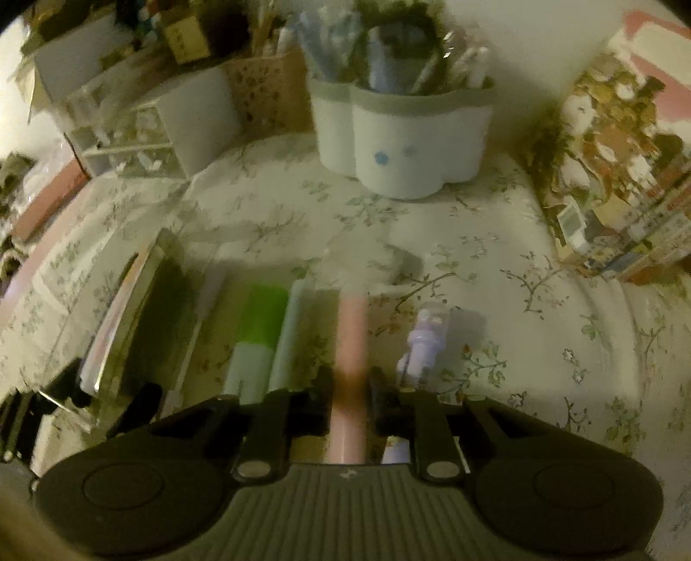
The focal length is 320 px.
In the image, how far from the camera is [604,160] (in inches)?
6.23

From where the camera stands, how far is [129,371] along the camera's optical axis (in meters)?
0.15

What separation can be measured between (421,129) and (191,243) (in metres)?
0.19

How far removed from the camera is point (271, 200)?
0.837 feet

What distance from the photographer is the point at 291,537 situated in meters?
0.04

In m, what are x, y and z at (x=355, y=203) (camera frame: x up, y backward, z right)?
(0.075, -0.245, 0.006)

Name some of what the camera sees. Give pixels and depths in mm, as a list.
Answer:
- pink pen (351, 337): 145 mm
- flowery tablecloth (518, 345): 171 mm

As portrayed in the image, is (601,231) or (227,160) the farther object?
(227,160)

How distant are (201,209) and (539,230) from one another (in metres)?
0.28

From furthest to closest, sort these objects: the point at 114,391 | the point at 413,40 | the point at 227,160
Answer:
1. the point at 227,160
2. the point at 413,40
3. the point at 114,391

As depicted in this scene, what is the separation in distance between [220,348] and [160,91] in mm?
261

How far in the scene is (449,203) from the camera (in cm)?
23.9

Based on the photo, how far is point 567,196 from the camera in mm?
197

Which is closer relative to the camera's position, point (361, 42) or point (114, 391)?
point (114, 391)

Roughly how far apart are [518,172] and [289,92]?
0.23m

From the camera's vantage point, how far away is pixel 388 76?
17.7 centimetres

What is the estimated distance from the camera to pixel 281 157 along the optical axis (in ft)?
0.93

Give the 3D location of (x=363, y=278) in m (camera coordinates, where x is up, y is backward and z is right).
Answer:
(0.013, -0.206, 0.010)
